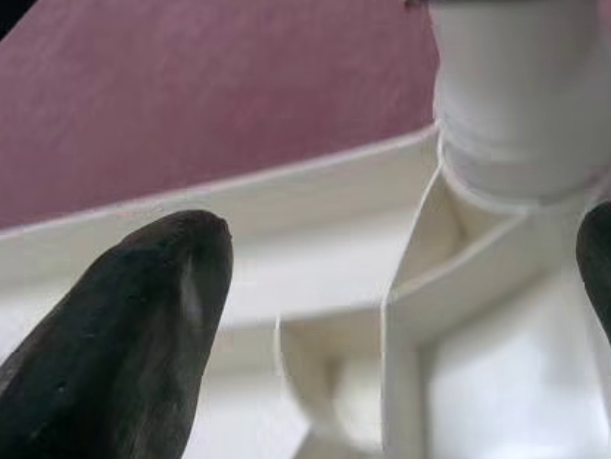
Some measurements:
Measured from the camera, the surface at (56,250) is 26 centimetres away.
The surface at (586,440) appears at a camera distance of 15 centimetres.
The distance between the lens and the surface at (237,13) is 37 centimetres.
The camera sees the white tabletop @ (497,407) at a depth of 16 centimetres.
